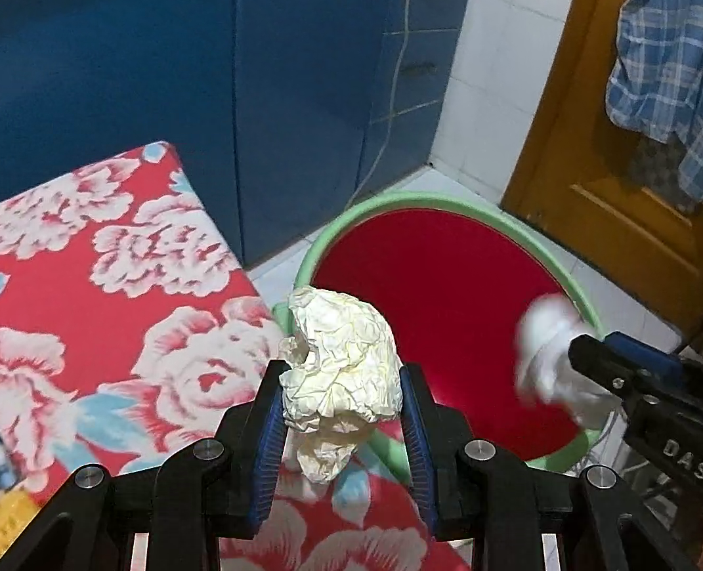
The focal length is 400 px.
7.6 inches: is the spot at pixel (128, 189) farther than that from the camera?
Answer: yes
Which would the camera see as farther away: the spot at pixel (102, 21) or the spot at pixel (556, 249)? Tell me briefly.
Answer: The farther one is the spot at pixel (556, 249).
Relative to the camera, is the spot at pixel (524, 187) farther off than the spot at pixel (431, 151)?
Answer: no
